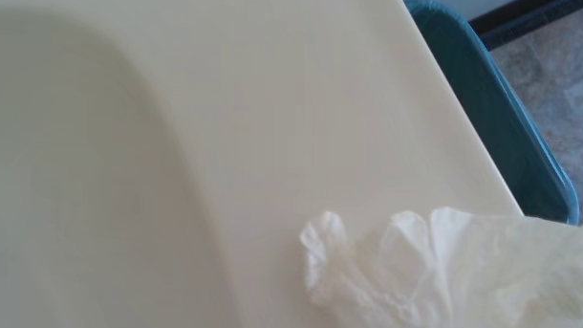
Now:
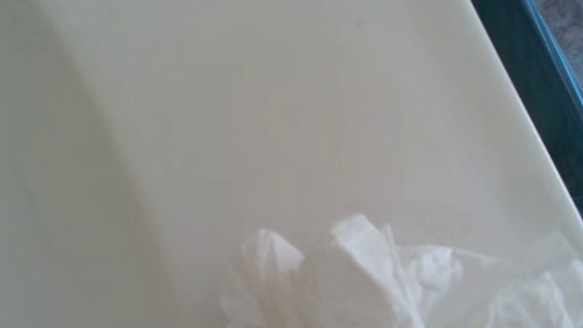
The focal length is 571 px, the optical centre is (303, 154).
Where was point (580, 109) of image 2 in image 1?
[541, 153]
